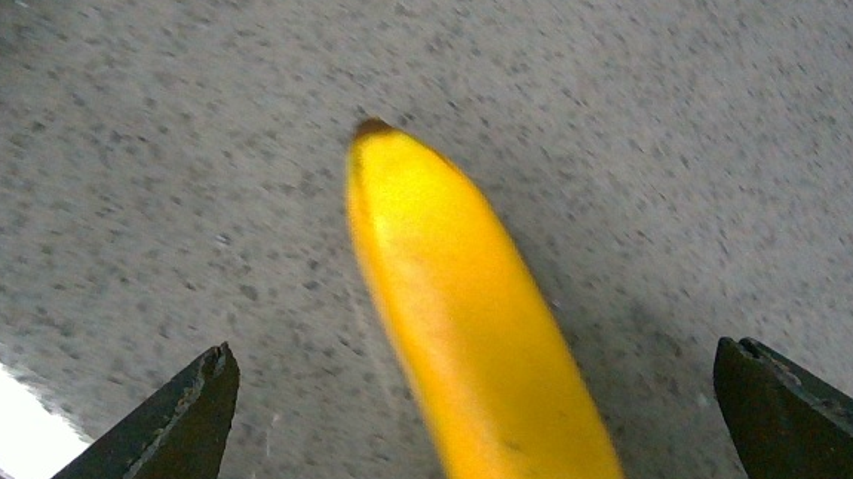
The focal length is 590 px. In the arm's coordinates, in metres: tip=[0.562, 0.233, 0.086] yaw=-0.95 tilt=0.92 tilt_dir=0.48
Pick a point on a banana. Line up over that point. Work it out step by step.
Banana: pixel (454, 307)
Going straight down, the gripper lands at: (439, 366)
Offset right in the picture ≈ 0.002 m
Offset up in the picture ≈ 0.012 m
Picture right, in the arm's axes = (cos(yaw), sin(yaw)) = (cos(-0.95), sin(-0.95)) = (0.582, -0.813)
Picture up, in the arm's axes = (-sin(yaw), cos(yaw)) = (0.813, 0.582)
Move = offset right × picture right + offset up × picture up = 0.002 × (0.582, -0.813) + 0.012 × (0.813, 0.582) = (0.011, 0.005) m
Target = tip + move = (0.562, 0.233) + (0.011, 0.005) = (0.573, 0.238) m
Distance to move = √(0.011² + 0.005²) = 0.012 m
Lined up before moving (within 0.02 m)? 0.012 < 0.02, so yes
